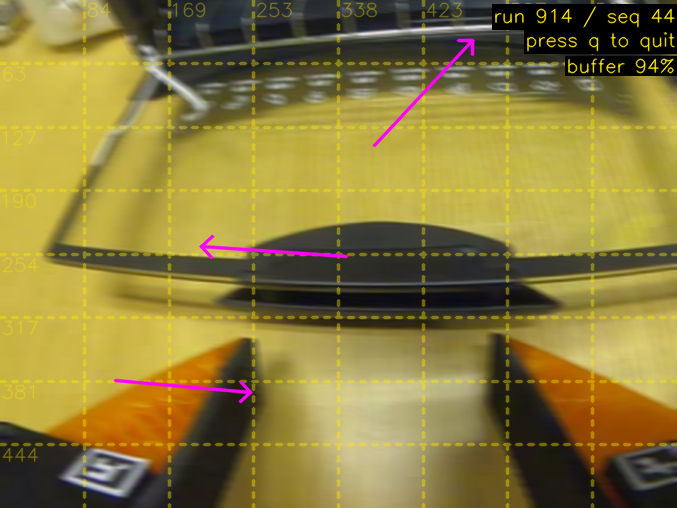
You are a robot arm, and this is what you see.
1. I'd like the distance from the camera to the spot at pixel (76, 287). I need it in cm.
Maybe 18.7 centimeters.
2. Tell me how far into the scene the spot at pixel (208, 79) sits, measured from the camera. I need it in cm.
Roughly 22.1 centimeters from the viewpoint.
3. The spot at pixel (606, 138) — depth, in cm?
Estimated at 16.5 centimeters.
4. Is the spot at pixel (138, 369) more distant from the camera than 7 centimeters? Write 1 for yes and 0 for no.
1
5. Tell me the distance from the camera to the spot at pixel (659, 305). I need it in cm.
Around 13.4 centimeters.
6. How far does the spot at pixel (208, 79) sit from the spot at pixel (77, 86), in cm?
The distance is about 10.9 centimeters.
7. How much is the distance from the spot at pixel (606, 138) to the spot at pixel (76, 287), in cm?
roughly 23.3 centimeters
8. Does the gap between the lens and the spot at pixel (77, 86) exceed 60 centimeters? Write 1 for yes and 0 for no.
0
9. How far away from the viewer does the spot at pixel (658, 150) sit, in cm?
That's 15.7 centimeters.
